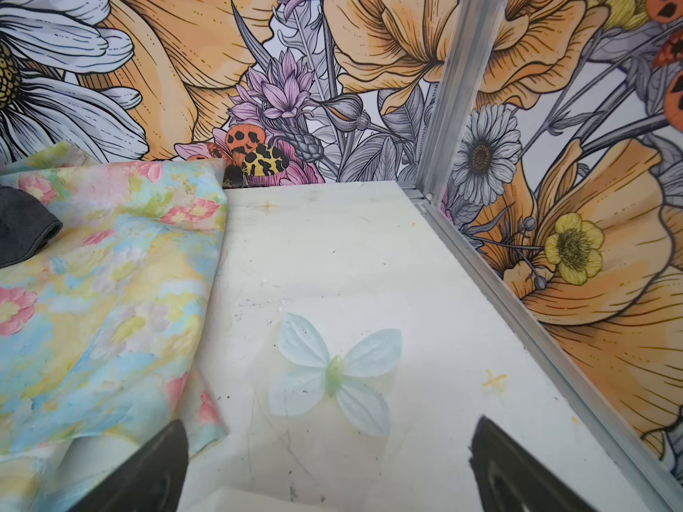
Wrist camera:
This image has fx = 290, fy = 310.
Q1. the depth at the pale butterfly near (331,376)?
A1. About 211 millimeters.

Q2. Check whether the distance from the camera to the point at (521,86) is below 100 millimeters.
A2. No.

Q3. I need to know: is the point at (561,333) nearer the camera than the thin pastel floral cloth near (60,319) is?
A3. No.

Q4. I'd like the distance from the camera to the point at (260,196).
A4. About 395 millimeters.

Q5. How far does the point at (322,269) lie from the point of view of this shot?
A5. About 297 millimeters.

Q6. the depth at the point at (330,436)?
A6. About 181 millimeters.

